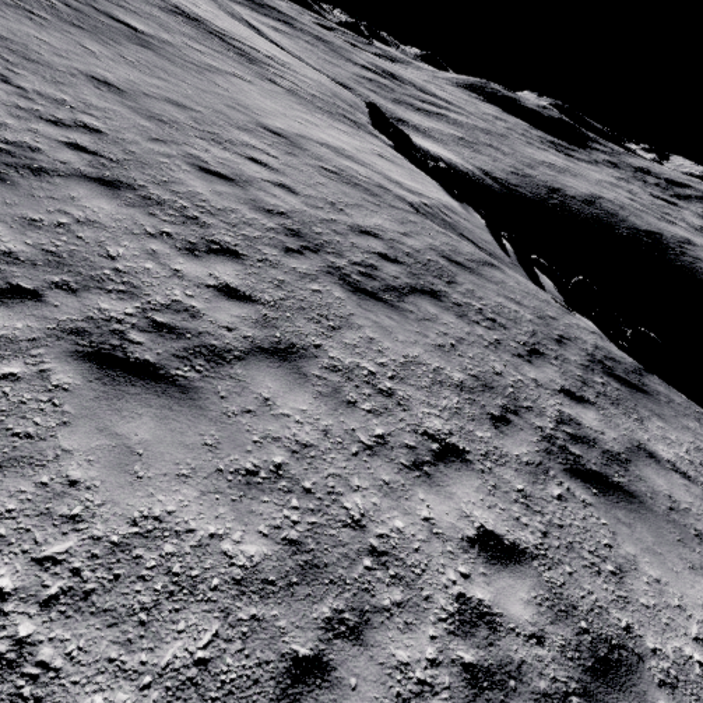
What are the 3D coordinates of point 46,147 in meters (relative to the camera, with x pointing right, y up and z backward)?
(-4.79, 3.22, -6.45)

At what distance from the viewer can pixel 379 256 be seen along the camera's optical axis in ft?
29.1

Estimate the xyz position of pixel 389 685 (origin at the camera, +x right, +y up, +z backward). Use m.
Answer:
(0.24, -2.21, -3.22)

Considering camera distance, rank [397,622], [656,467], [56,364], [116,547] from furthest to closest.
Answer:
[656,467] → [56,364] → [397,622] → [116,547]

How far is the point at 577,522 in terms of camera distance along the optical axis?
5.39 m

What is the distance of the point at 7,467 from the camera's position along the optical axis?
303 cm

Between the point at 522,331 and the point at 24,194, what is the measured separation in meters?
8.54

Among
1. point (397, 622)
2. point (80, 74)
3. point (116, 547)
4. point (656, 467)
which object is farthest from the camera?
point (80, 74)

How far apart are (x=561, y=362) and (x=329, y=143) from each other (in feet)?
34.7

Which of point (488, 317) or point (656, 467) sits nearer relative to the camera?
point (656, 467)

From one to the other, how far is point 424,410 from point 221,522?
2.96m

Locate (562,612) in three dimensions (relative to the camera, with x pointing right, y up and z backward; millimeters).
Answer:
(1857, -2292, -4342)

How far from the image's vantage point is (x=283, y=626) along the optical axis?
10.4 feet

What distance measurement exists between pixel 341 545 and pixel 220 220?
5.43m

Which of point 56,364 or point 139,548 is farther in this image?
point 56,364

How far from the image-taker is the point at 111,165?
691cm

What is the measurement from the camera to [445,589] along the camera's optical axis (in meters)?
3.96

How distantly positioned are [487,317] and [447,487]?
15.5ft

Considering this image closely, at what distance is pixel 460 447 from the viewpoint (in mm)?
5447

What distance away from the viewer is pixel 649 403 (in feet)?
30.1

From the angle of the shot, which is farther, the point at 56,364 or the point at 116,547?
the point at 56,364

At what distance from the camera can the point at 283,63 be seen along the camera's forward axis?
25.3 metres

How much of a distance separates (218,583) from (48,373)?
225 centimetres
